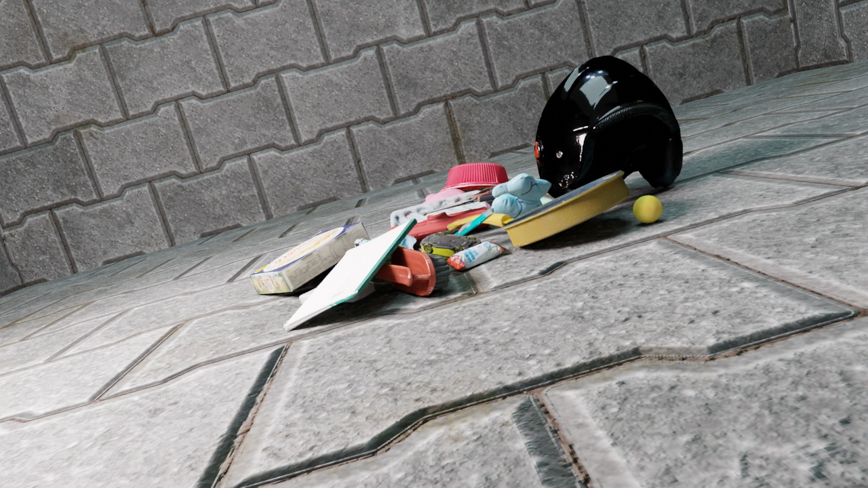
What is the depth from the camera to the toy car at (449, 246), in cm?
101.0
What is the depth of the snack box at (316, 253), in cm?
115.3
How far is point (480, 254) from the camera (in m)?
0.93
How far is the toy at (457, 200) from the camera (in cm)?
136.9
